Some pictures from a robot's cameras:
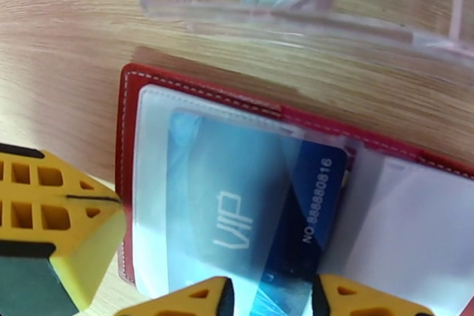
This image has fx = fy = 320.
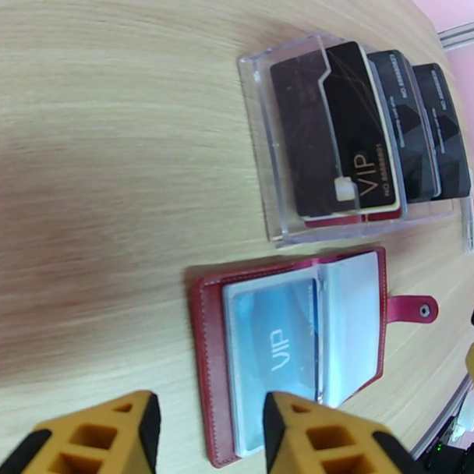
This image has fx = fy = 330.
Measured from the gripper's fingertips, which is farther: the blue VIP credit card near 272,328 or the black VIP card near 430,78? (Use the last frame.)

the black VIP card

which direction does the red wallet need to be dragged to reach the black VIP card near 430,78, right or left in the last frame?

right

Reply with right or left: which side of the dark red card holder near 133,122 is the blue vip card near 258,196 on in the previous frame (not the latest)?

right

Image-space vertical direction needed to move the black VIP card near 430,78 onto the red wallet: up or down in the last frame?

down

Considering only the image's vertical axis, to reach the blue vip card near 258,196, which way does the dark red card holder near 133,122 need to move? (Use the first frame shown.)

down

